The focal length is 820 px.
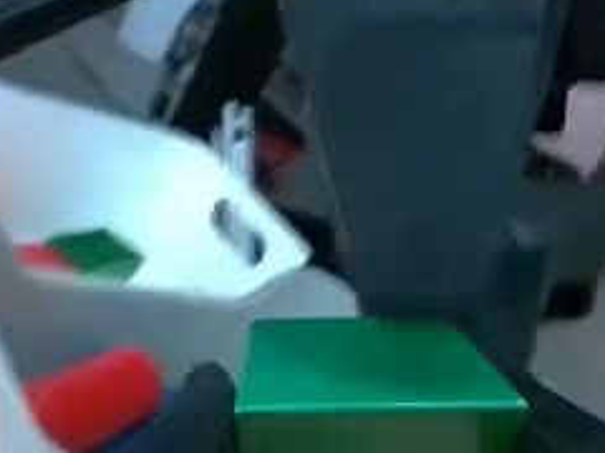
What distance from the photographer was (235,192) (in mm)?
467

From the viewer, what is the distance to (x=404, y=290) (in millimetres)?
95

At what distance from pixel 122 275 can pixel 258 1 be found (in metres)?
0.182

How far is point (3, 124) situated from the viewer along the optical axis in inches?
17.05

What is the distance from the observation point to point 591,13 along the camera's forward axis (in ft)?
0.538

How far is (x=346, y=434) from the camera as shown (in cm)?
8.4

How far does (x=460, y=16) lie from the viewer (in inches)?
3.86

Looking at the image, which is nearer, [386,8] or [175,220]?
[386,8]

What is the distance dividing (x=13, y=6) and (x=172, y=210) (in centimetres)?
14.0

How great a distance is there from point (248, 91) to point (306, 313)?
16.9cm

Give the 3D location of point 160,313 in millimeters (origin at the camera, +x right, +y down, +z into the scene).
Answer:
(-63, 39, 357)

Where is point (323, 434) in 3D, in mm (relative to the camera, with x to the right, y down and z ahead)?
(2, 22, 84)

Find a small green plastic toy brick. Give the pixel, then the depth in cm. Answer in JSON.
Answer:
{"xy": [379, 408], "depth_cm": 8.4}

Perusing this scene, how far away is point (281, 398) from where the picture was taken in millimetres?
85

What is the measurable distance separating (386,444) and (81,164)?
41.0 cm

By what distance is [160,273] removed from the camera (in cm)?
45.5

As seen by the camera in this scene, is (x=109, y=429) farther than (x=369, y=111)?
Yes

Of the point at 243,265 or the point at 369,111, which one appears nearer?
the point at 369,111
